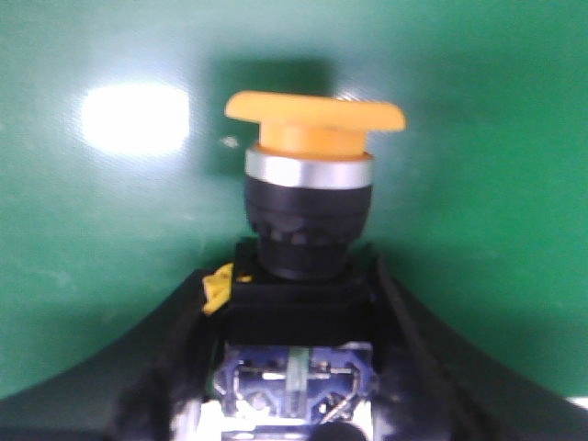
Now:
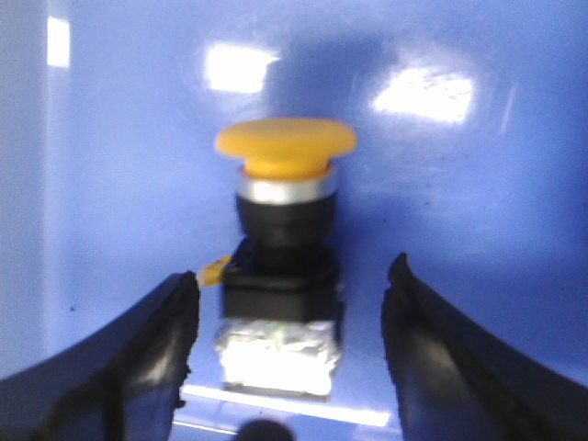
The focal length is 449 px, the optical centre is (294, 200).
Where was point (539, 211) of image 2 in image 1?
out of view
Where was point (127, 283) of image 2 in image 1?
out of view
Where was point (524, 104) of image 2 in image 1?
out of view
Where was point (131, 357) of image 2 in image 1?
on the gripper
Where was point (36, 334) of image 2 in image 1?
out of view
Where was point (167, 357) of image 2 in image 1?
on the gripper
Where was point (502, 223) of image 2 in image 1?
out of view
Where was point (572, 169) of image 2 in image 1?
out of view
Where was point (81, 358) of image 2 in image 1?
on the gripper
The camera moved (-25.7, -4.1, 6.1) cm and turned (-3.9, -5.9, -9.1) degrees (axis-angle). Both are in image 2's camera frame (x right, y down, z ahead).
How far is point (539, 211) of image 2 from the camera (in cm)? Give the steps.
Match in image 1: out of view, so can't triangulate
Depth ~ 14.4 cm
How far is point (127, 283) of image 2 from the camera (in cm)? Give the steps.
Match in image 1: out of view, so can't triangulate
Depth ~ 16.4 cm
